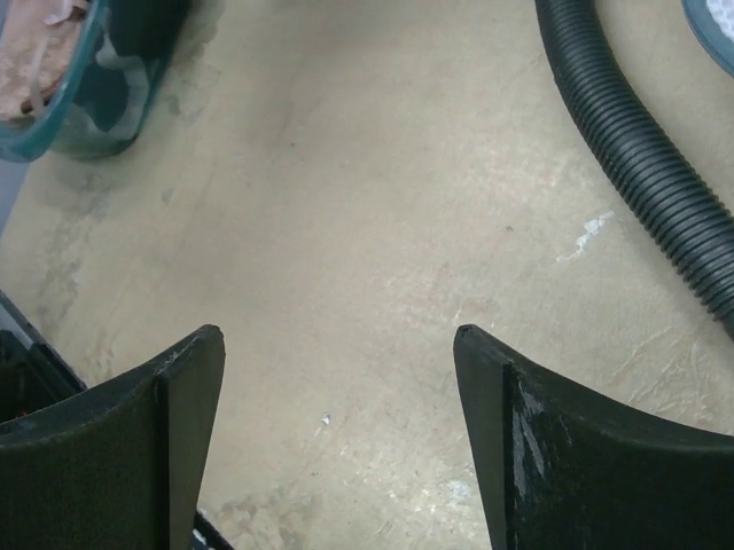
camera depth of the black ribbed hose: 0.18 m
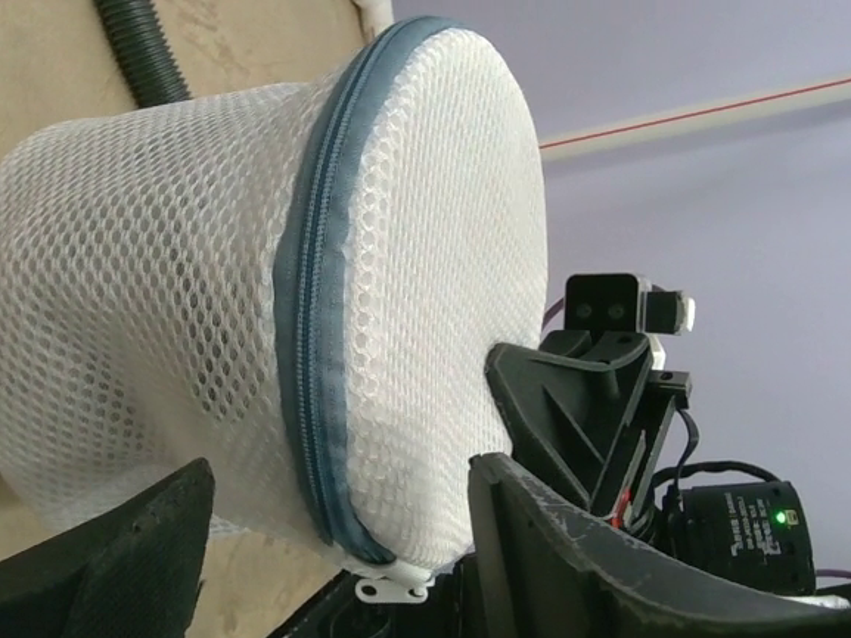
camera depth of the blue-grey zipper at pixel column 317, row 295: 0.13 m
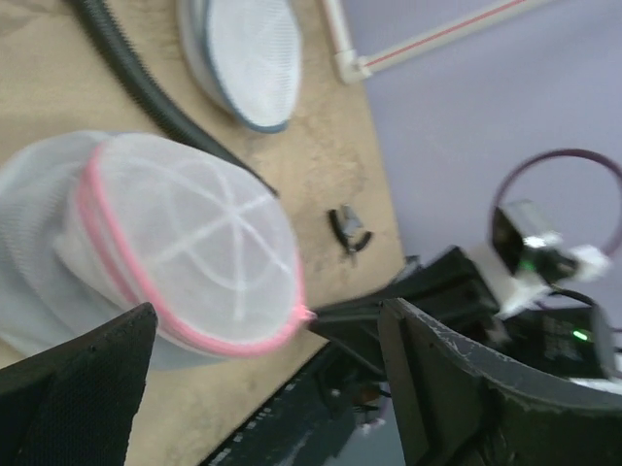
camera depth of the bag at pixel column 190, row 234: 0.22 m
